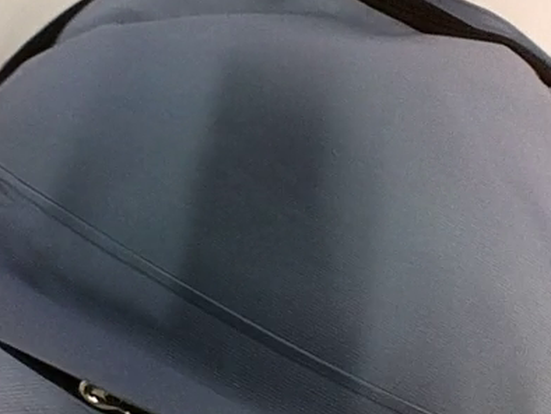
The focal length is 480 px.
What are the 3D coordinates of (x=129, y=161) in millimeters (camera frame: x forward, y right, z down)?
(149, -47, -15)

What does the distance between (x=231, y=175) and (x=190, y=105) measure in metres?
0.03

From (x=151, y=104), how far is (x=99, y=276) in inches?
2.48

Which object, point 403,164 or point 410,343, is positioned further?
point 403,164

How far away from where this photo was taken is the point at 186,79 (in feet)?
0.54

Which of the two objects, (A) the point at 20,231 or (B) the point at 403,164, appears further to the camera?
(B) the point at 403,164

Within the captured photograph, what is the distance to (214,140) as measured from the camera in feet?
0.51

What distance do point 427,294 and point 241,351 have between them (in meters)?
0.06

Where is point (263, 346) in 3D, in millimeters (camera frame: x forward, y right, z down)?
(129, -3, 38)

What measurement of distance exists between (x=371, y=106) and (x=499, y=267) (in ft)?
0.23

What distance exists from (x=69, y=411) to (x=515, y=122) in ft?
0.58

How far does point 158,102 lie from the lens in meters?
0.16

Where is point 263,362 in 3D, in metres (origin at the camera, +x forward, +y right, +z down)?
(0.126, -0.003, 0.042)

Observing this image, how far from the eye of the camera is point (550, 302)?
14.2 cm

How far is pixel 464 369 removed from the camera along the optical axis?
13.2 centimetres

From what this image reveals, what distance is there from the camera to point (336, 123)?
0.524 feet

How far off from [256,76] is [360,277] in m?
0.08

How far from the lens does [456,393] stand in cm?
12.9

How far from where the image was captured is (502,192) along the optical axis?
155 mm

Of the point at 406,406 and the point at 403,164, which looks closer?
the point at 406,406

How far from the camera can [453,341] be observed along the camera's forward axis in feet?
0.44
